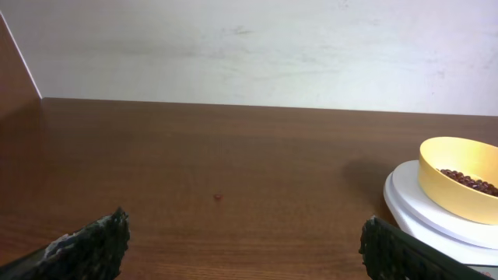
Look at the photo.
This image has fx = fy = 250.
Of the pale-yellow bowl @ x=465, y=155 and the white scale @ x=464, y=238, the one closer to the gripper's fingertips is the white scale.
